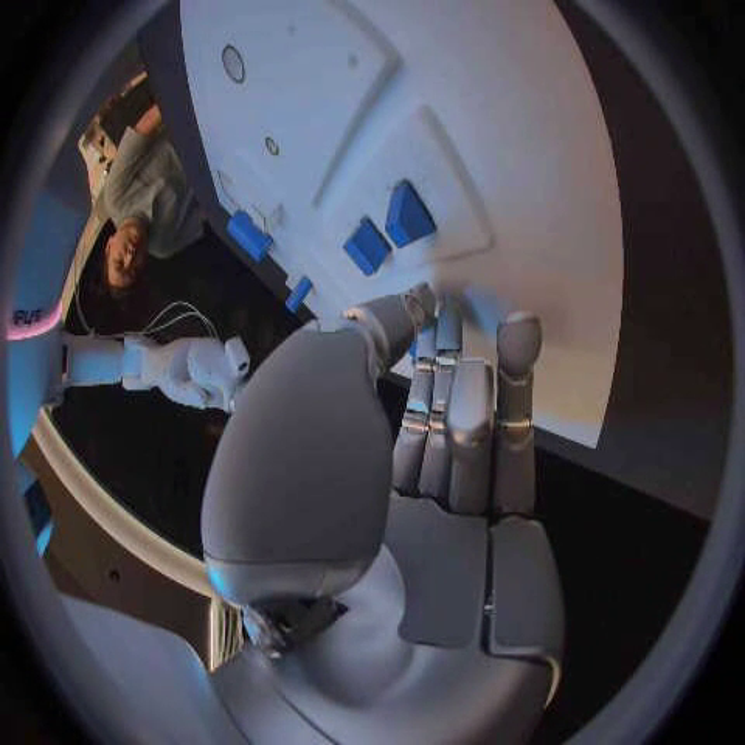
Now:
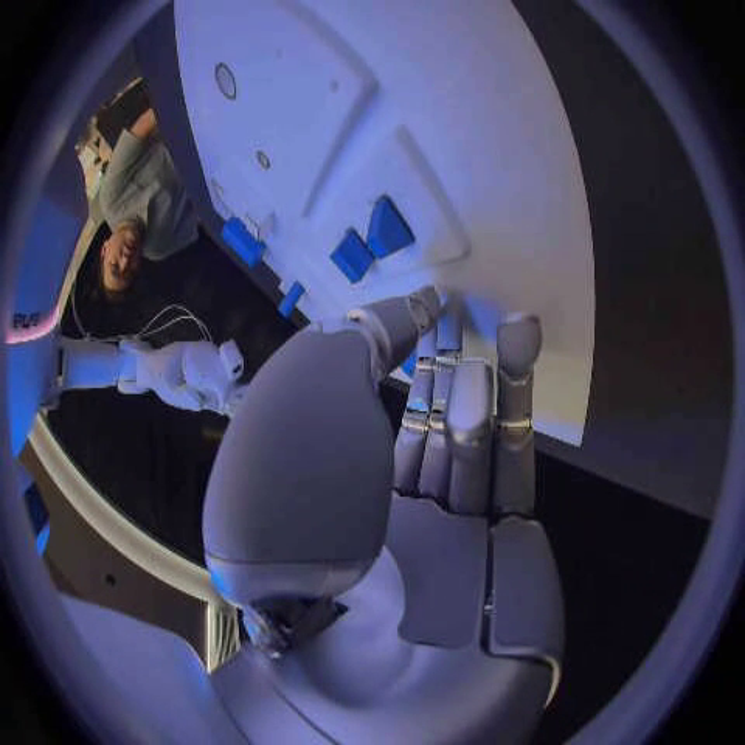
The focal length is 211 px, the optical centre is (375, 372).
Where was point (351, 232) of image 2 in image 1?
[366, 221]
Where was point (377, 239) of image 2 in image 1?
[397, 227]
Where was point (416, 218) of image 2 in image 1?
[439, 204]
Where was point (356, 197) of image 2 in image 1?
[372, 184]
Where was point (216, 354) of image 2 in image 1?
[222, 351]
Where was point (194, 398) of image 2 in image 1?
[199, 395]
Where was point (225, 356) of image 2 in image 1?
[231, 353]
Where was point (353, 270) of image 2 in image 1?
[367, 262]
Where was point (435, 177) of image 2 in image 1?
[460, 162]
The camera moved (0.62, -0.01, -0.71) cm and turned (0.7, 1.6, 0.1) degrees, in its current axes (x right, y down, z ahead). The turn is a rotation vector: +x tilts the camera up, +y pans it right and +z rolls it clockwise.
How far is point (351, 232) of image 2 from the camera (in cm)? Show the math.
Same point in image 1: (366, 221)
Lens distortion: too large to triangulate
Estimated depth ~ 11.5 cm
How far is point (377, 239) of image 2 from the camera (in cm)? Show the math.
Same point in image 1: (397, 227)
Lens distortion: too large to triangulate
Estimated depth ~ 8.4 cm
